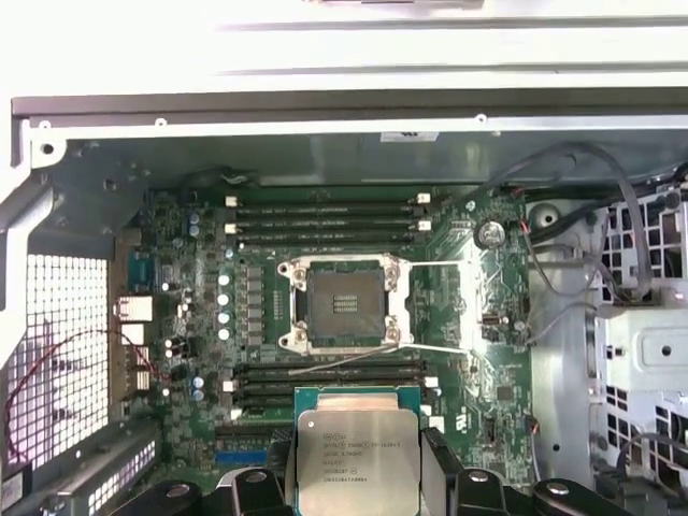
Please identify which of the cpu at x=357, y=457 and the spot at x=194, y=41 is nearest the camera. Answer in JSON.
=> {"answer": "cpu at x=357, y=457"}
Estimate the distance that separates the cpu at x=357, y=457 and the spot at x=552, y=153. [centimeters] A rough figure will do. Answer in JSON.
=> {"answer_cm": 20}
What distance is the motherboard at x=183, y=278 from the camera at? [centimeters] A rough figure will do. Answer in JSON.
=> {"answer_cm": 33}
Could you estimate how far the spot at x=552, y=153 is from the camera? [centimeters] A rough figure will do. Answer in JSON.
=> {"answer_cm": 24}
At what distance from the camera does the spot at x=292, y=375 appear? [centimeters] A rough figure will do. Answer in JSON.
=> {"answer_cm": 32}
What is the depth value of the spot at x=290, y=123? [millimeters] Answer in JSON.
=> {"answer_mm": 182}
